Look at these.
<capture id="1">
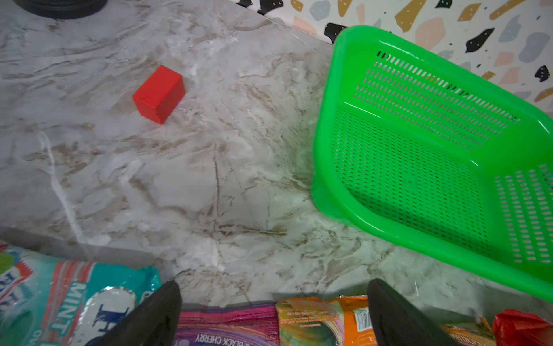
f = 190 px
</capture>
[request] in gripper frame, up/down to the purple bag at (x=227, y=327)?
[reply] Just 0.100 metres down.
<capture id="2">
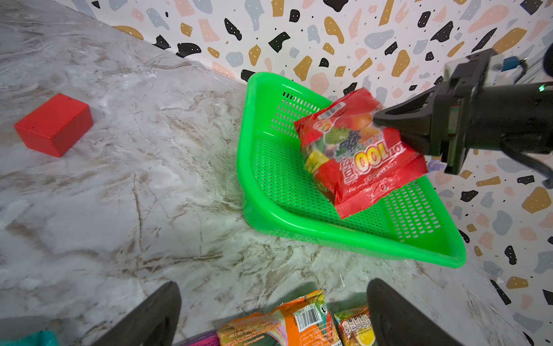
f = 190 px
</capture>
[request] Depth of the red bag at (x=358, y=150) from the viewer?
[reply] The depth is 0.239 metres.
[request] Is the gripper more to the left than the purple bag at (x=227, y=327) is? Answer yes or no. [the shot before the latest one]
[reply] No
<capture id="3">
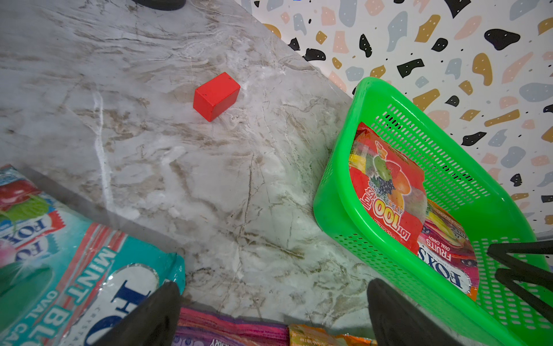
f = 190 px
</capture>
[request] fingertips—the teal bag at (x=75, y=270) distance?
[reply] About 0.133 metres from the teal bag at (x=75, y=270).
